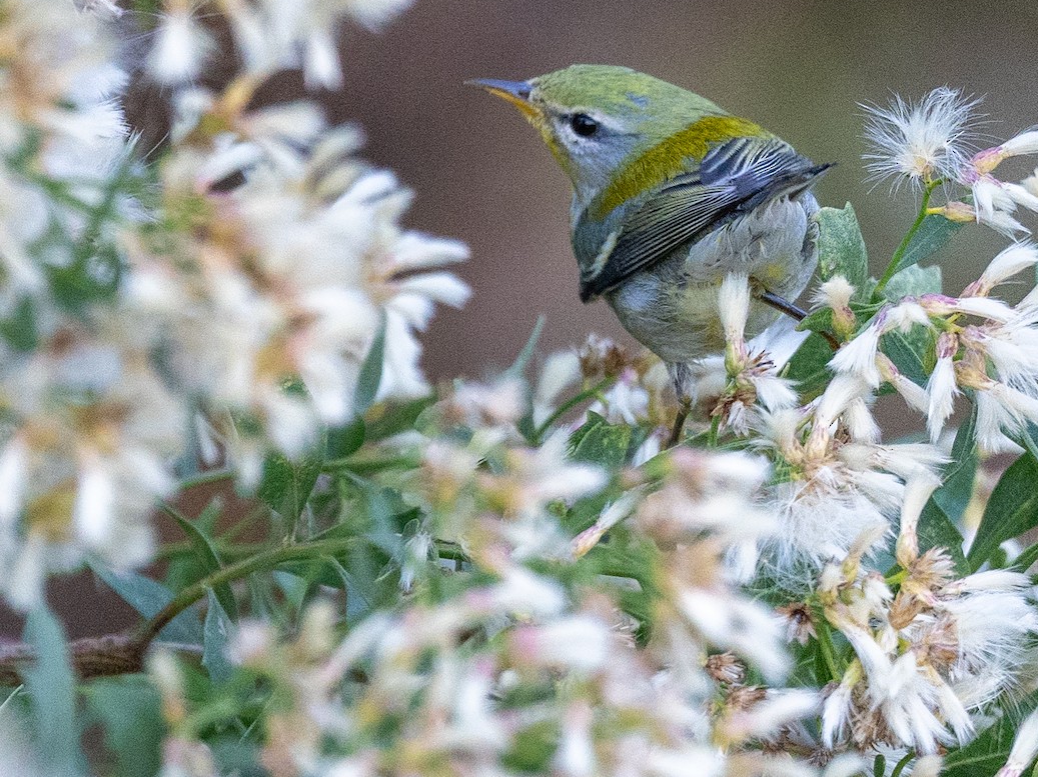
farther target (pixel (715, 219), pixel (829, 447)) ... Pixel (715, 219)
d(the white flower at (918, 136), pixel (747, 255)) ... 8.1 cm
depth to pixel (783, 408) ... 23.3 cm
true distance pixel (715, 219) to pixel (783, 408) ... 10.8 cm
